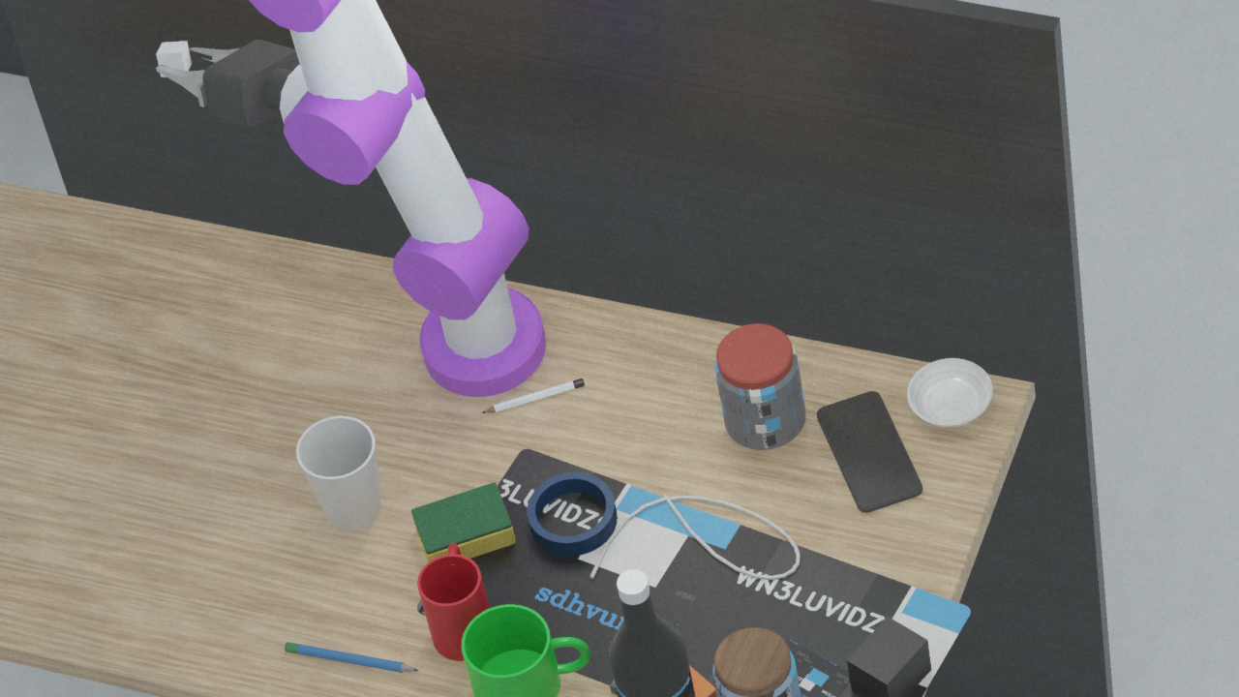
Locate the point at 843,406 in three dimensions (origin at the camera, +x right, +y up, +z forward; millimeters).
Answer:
(240, -62, 4857)

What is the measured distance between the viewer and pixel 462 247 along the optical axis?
15.718ft

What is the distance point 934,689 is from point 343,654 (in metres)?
1.134

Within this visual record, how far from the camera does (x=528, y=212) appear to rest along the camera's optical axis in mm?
5147

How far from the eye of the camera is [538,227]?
5163 mm

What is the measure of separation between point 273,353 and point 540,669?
0.597 meters

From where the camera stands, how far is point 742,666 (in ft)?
14.757

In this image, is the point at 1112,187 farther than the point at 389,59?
Yes

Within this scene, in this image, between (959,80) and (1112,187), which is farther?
(1112,187)

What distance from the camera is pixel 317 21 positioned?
179.23 inches

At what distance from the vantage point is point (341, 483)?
15.623ft

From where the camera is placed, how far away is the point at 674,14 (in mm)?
4785

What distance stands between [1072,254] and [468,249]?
65.0 cm

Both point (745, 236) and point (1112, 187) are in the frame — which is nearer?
point (745, 236)

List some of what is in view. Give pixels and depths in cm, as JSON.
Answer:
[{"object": "bowl", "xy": [950, 392], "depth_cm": 485.5}, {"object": "mug", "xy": [516, 653], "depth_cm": 471.0}]

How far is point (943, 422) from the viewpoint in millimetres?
4828

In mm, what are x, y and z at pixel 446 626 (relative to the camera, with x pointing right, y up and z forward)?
(-178, -287, 4673)

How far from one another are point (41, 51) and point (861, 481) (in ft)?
3.714
